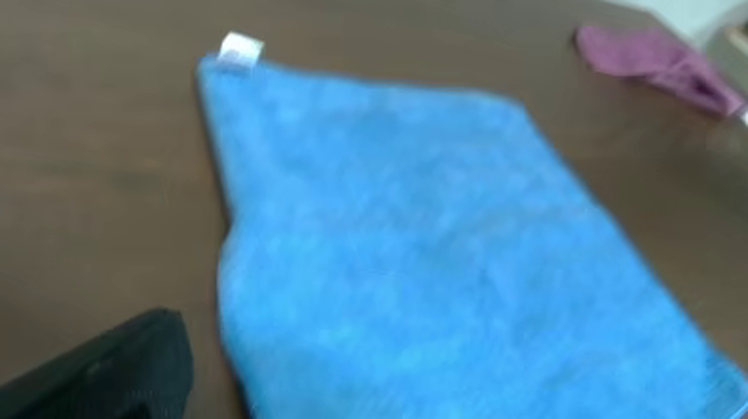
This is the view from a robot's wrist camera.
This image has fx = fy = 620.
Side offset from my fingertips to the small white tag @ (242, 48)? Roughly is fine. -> left: 14cm
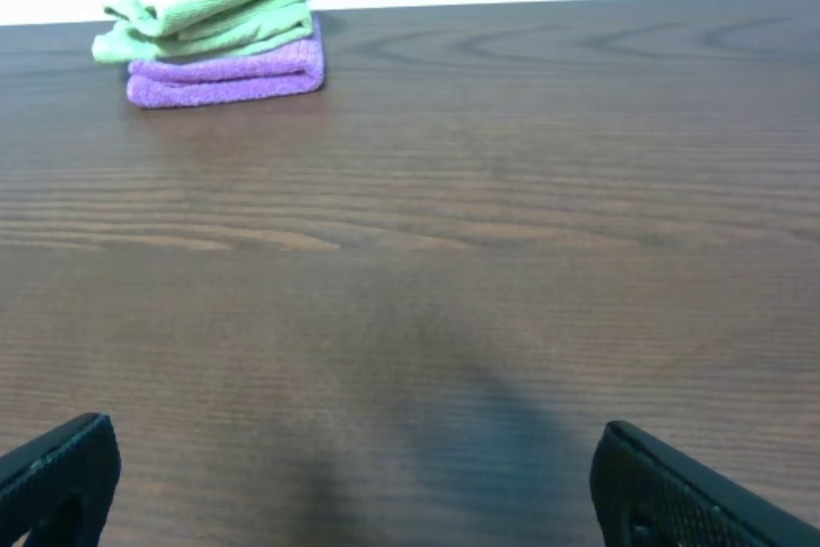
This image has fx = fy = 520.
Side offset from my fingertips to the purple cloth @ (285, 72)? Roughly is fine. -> left: 5cm
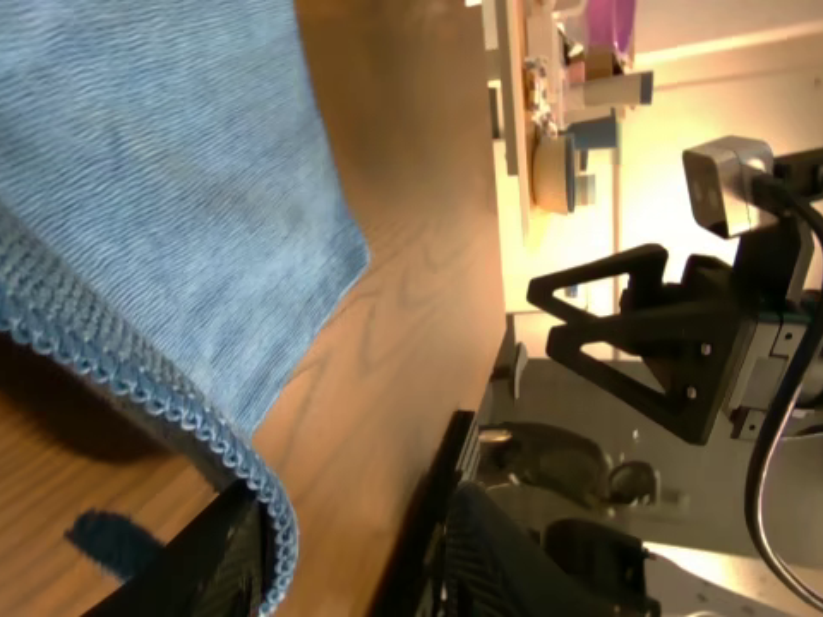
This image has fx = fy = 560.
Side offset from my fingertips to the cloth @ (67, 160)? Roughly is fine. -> left: 9cm
